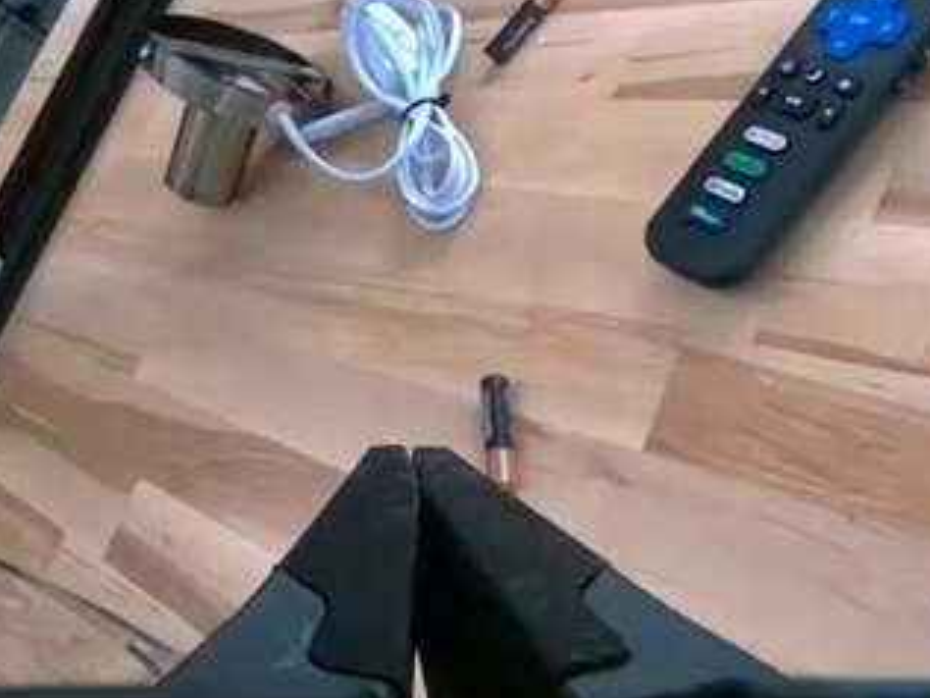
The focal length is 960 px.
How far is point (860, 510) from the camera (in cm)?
26.7
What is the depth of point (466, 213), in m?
0.414
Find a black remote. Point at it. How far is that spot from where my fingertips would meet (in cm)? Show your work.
Where the fingertips would meet: at (421, 486), depth: about 10.9 cm
Black remote: at (884, 16), depth: about 30.0 cm
Forward = object depth - fingertip depth = 30.0 - 10.9 = 19.1 cm
Right of the fingertips: about 16.5 cm
Down from the fingertips: about -11.5 cm
Total distance = sqrt(forward^2 + right^2 + down^2) = sqrt(19.1^2 + 16.5^2 + (-11.5)^2) = 27.7 cm
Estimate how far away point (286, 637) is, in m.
0.063
